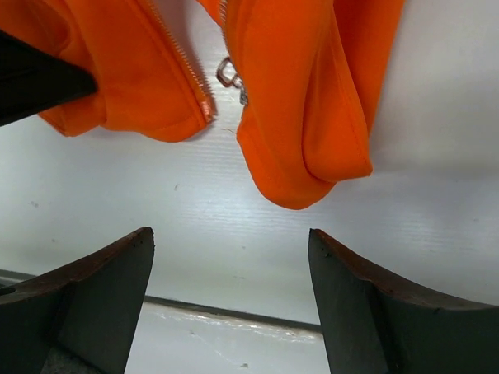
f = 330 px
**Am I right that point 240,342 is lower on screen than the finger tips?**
Yes.

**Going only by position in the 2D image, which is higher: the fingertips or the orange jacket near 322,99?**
In the 2D image, the orange jacket near 322,99 appears higher than the fingertips.

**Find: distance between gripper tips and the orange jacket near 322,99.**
Measured at the fingertips, my distance to the orange jacket near 322,99 is 79 millimetres.

